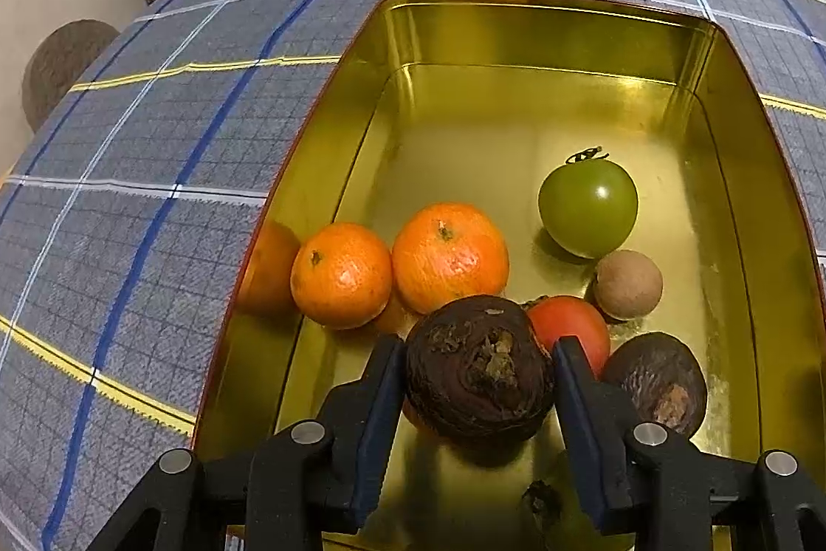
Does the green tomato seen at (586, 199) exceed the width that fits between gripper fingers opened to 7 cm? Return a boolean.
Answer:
false
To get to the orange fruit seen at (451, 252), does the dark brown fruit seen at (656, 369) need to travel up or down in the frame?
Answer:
up
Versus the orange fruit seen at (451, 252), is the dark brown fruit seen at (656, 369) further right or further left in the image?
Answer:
right
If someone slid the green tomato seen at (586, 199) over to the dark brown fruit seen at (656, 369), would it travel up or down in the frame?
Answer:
down
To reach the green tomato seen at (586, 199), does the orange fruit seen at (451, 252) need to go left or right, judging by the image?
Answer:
right
